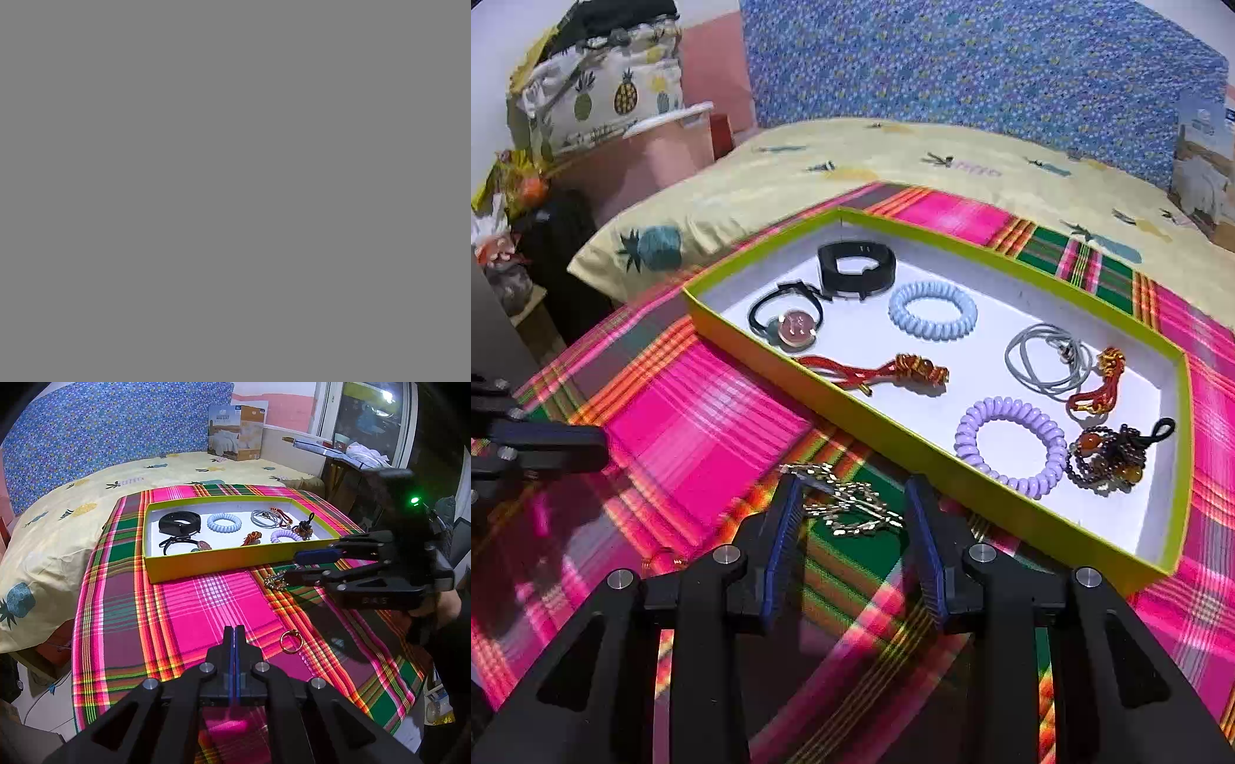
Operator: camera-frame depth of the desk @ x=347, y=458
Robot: About 44.6 centimeters
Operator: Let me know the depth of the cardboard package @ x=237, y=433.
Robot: About 104.7 centimeters
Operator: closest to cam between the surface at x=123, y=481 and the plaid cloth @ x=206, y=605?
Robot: The plaid cloth @ x=206, y=605
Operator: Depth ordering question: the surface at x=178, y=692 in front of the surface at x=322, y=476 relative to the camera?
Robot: Yes
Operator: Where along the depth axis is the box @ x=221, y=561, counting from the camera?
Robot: About 18.9 centimeters
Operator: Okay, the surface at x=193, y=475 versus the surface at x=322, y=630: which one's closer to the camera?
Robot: The surface at x=322, y=630
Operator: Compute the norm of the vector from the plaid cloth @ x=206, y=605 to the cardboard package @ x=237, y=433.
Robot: About 147.8 centimeters
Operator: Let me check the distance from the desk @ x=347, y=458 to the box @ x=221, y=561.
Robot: About 67.2 centimeters
